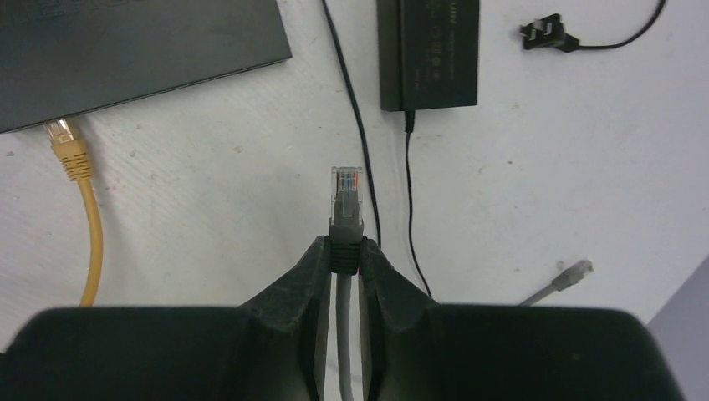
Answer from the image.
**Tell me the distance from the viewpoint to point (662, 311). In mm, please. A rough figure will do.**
456

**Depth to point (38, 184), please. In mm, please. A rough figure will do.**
207

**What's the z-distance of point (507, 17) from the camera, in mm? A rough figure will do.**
273

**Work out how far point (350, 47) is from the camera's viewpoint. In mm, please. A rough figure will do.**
243

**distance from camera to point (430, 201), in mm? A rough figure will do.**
293

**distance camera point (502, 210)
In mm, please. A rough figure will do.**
318

